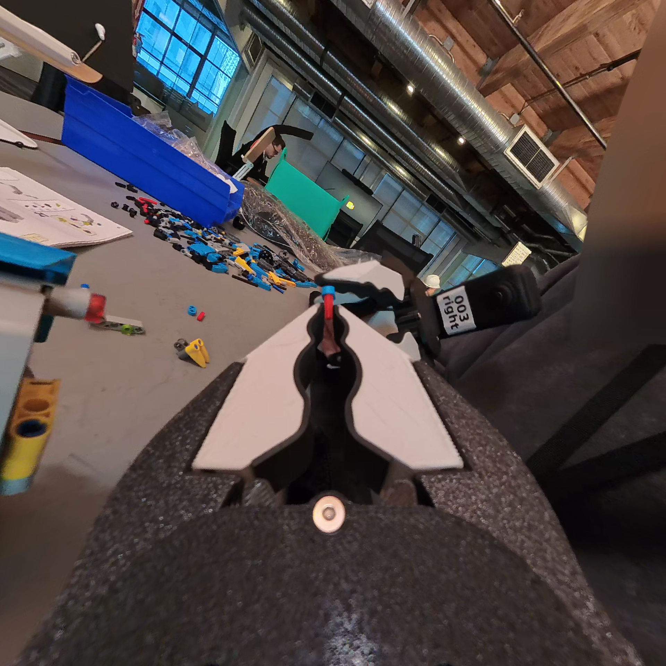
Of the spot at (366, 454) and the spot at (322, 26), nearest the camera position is the spot at (366, 454).
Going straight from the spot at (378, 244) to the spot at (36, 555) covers 67.7 in.
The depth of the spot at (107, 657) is 1.5 in.
